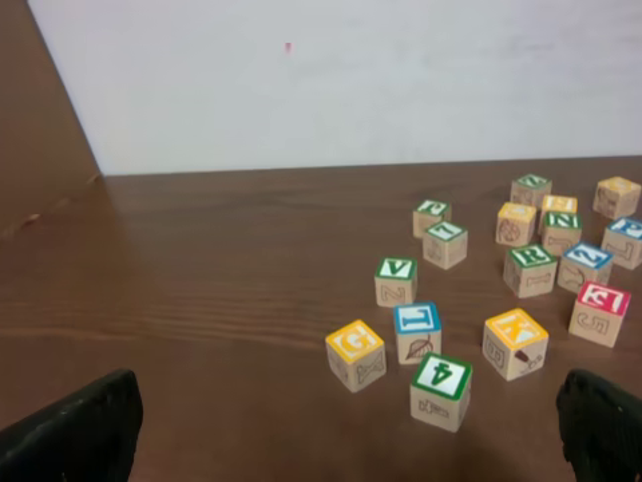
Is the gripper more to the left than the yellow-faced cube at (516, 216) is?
yes
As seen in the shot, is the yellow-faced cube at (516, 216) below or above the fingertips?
The yellow-faced cube at (516, 216) appears above the fingertips in the shot.
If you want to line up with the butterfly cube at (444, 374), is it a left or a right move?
For the butterfly cube at (444, 374), it's right.
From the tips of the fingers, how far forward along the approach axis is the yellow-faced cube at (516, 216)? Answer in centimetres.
Approx. 30.6 centimetres.
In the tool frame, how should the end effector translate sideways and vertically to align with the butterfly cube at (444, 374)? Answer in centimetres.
To center the butterfly cube at (444, 374) on the tool axis, the gripper moves 6.1 centimetres right and 11.6 centimetres down.
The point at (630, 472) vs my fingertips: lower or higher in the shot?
The point at (630, 472) is lower in the shot.
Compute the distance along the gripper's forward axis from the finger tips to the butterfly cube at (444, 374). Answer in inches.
About 5.1 inches along the axis.
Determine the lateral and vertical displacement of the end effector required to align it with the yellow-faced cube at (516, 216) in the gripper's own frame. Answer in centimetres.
It's 16.1 centimetres right and 8.6 centimetres down in the gripper's frame.
